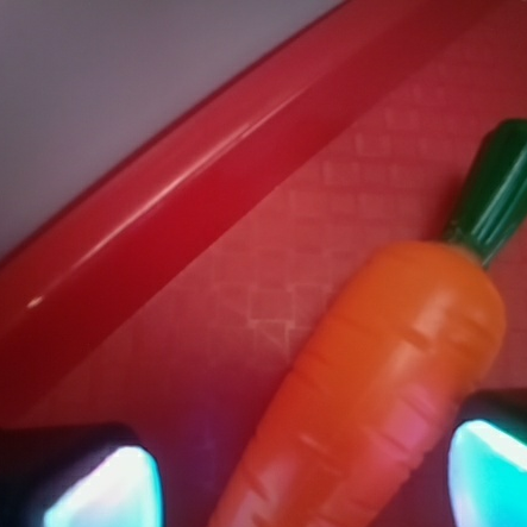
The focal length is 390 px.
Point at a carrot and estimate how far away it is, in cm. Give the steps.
Location: (408, 338)
Edges: (325, 316), (456, 409)
Size in the image = sqrt((456 - 325)^2 + (409 - 316)^2) = 161 px
Physical size ≈ 2.8 cm
Distance = focal length * physical size / size in the image = 390 * 2.8 / 161 = 6.8 cm
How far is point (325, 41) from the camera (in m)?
0.087
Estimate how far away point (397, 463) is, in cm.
6.4
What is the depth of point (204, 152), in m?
0.080
